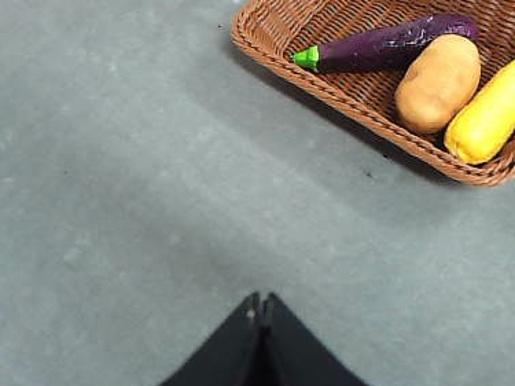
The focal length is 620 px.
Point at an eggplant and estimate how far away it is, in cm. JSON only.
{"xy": [386, 48], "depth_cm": 56.9}
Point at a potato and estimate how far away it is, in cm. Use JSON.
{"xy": [438, 84], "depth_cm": 51.4}
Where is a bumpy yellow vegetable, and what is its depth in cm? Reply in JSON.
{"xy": [481, 128], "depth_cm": 49.2}
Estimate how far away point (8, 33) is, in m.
0.722
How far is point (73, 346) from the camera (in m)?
0.530
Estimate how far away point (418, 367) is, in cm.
48.1
